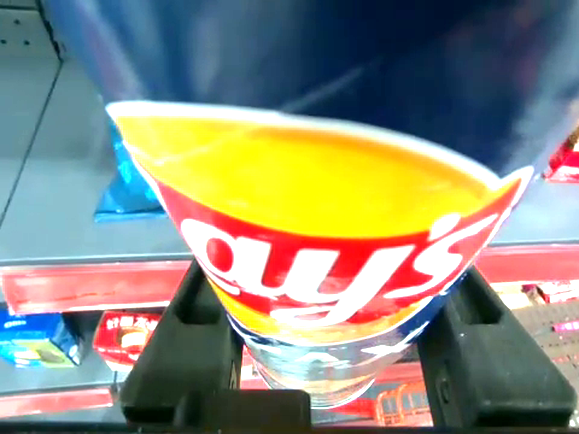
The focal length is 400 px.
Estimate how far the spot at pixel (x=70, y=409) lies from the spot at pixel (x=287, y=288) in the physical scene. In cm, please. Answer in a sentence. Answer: I get 75.5 cm.
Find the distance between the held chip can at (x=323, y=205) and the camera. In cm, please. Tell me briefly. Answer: About 4.6 cm.
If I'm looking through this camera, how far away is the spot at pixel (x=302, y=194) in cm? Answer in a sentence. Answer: I'd estimate 4.5 cm.
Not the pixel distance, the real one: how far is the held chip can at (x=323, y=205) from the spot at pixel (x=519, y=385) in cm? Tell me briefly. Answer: approx 5.3 cm
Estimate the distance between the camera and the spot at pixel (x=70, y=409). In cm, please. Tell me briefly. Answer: Roughly 65.0 cm from the viewpoint.
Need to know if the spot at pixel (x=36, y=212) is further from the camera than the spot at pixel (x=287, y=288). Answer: Yes.
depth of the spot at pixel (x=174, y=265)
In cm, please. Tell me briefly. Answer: Roughly 32.7 cm.
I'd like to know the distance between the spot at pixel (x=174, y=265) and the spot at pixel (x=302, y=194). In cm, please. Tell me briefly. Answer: Around 30.2 cm.
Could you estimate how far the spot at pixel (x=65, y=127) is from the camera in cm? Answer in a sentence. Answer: I'd estimate 40.4 cm.
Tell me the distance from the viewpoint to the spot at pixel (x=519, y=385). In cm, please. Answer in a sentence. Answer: That's 6.9 cm.
